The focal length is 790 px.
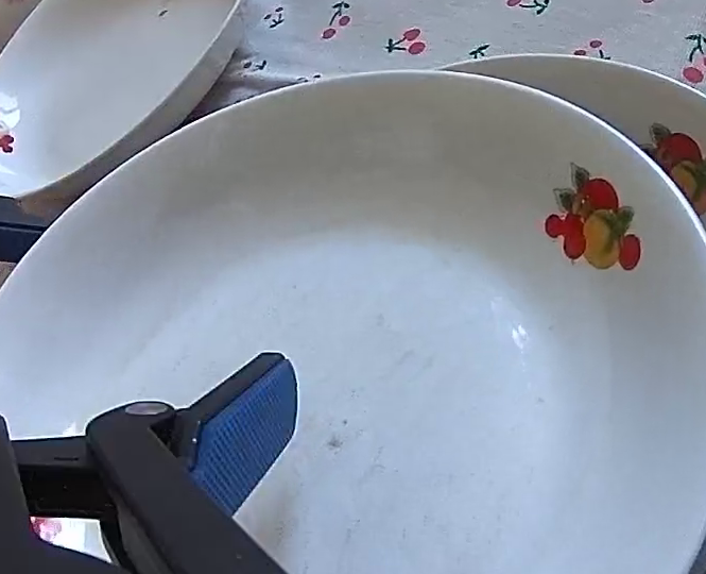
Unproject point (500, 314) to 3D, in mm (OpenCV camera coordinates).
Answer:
(31, 6, 165)

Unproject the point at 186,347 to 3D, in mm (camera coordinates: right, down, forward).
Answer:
(-41, 15, 191)

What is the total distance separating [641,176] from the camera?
0.136 m

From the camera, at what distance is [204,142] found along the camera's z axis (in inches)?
7.58

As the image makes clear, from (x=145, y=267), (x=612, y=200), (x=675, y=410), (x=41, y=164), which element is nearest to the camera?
(x=675, y=410)

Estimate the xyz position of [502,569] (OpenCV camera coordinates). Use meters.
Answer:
(0.025, 0.051, 0.133)

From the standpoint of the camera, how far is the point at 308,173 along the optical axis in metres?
0.191

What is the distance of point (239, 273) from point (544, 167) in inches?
3.18

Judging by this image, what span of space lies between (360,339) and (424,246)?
26mm

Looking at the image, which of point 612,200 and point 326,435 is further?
point 326,435

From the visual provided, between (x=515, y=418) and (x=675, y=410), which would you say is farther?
(x=515, y=418)

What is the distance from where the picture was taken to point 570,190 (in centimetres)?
15.2

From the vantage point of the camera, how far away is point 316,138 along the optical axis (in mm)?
187

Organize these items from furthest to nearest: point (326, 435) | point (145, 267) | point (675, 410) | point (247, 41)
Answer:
point (247, 41), point (145, 267), point (326, 435), point (675, 410)

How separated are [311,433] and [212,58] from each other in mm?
171

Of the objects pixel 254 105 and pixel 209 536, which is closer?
pixel 209 536

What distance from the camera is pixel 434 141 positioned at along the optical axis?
174 mm

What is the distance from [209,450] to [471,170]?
90 millimetres

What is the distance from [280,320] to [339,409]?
29mm

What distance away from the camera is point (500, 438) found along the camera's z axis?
0.153 m

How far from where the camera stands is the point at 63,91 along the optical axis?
1.266 ft

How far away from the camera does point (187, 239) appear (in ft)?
0.646

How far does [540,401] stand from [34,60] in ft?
1.132
